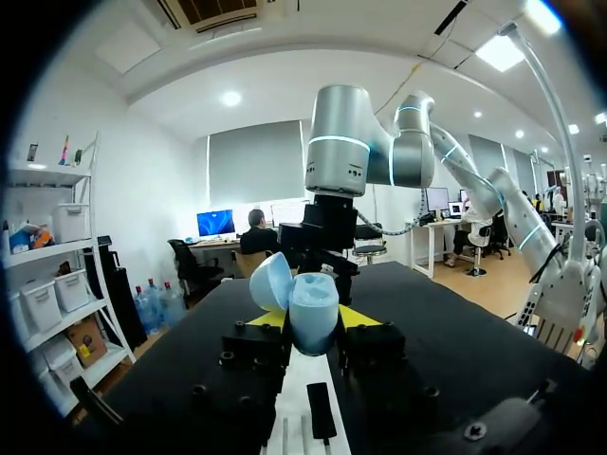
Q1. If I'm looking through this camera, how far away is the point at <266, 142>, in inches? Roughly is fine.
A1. approx. 112 inches

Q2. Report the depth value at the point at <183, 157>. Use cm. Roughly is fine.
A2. approx. 255 centimeters

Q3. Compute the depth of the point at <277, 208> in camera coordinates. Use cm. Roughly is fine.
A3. approx. 269 centimeters

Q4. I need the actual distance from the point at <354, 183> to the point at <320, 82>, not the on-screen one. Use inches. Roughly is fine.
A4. approx. 93 inches

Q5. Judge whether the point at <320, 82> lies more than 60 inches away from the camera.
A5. yes

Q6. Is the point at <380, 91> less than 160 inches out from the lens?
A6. yes

